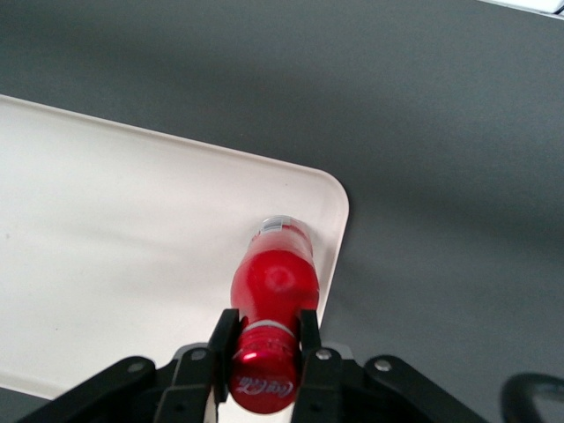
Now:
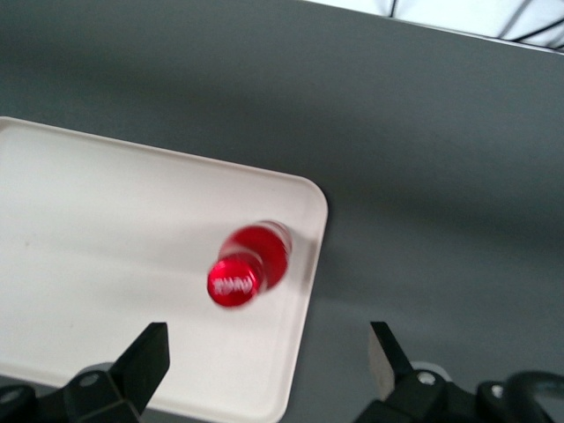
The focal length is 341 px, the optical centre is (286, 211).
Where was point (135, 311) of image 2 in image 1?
[128, 315]
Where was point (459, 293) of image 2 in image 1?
[493, 306]
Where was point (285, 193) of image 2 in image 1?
[300, 188]
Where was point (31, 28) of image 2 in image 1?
out of view
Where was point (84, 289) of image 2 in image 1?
[71, 289]
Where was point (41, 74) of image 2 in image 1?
[24, 42]
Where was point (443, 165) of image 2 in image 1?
[482, 161]
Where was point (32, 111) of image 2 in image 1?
[13, 85]
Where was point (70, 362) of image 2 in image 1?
[54, 369]
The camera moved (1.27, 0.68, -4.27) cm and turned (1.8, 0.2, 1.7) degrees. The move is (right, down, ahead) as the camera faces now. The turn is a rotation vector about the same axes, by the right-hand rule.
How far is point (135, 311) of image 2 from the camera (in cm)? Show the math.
In image 1: (128, 315)
Lens distortion: small
With the camera's turn undone = (128, 315) rotated by (-1.8, -0.2, -1.7) degrees = (128, 332)
Disparity in y = 332 − 311 = 21 px
Pixels from centre = 332 − 211 = 121 px
Depth = (focal length × move down − pixels from centre × move ahead) ÷ disparity = (341 × 0.68 − 121 × (-4.27)) ÷ 21 = (231.88 − (-516.67)) ÷ 21 = 748.55 ÷ 21 = 35.6 cm
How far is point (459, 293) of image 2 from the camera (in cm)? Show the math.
In image 1: (493, 306)
Lens distortion: small
With the camera's turn undone = (493, 306) rotated by (-1.8, -0.2, -1.7) degrees = (496, 311)
Disparity in x = 496 − 459 = 37 px
Pixels from centre = 496 − 286 = 210 px
Depth = (focal length × move right − pixels from centre × move ahead) ÷ disparity = (341 × 1.27 − 210 × (-4.27)) ÷ 37 = (433.07 − (-896.7)) ÷ 37 = 1329.77 ÷ 37 = 35.9 cm
